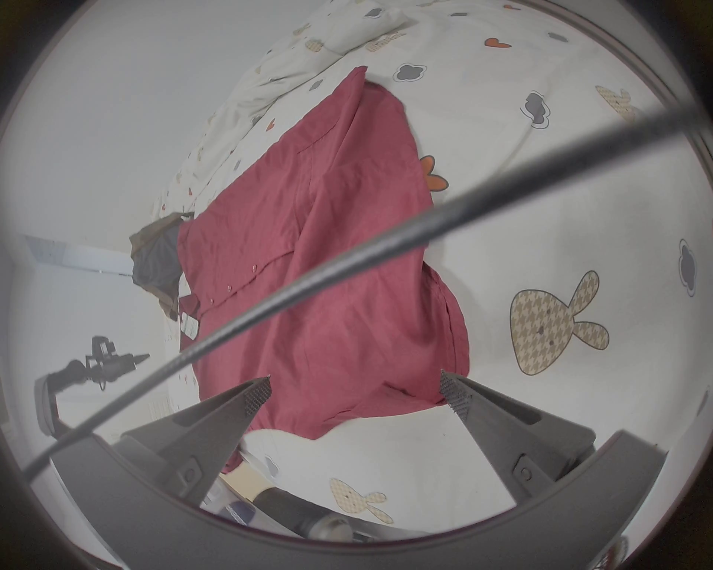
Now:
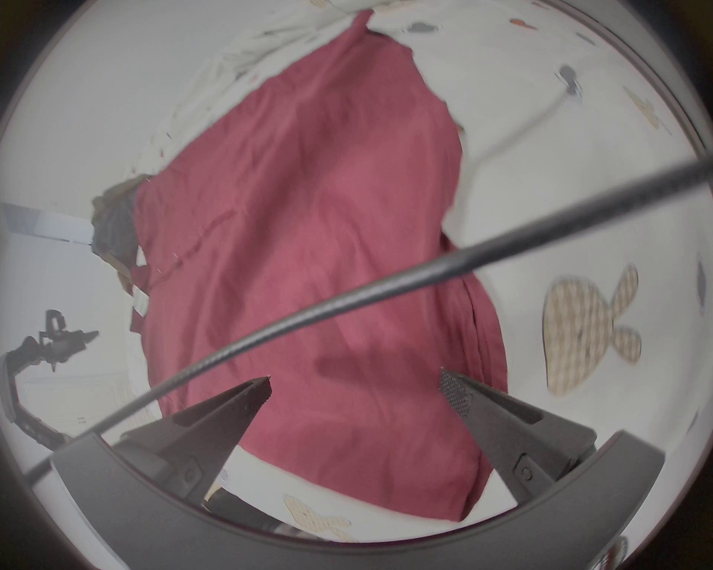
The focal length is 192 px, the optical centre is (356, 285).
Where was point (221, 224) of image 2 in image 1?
[273, 264]
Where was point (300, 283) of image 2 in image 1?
[345, 308]
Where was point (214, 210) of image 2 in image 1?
[263, 251]
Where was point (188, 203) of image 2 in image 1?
[234, 243]
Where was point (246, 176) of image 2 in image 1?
[289, 226]
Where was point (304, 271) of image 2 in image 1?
[347, 299]
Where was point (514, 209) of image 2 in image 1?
[485, 245]
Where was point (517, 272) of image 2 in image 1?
[488, 290]
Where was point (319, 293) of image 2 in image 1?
[359, 314]
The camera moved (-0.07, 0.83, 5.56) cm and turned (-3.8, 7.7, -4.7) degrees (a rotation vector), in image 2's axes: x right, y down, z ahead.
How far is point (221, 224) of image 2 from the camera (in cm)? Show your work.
In image 1: (273, 264)
Lens distortion: too large to triangulate
Estimated depth: about 16.3 cm
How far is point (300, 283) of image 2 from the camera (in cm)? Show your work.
In image 1: (345, 308)
Lens distortion: small
Without the rotation = (345, 308) rotated by (3.8, -7.7, 4.7) degrees = (318, 293)
Parallax in x = 318 - 300 = 18 px
Pixels from centre = 318 - 356 = -38 px
Depth = (focal length * move right - pixels from centre * move ahead) / parallax = (192 * (-0.07) - (-38) * 5.56) / 18 = (-13.44 - (-211.28)) / 18 = 197.84 / 18 = 11.0 cm
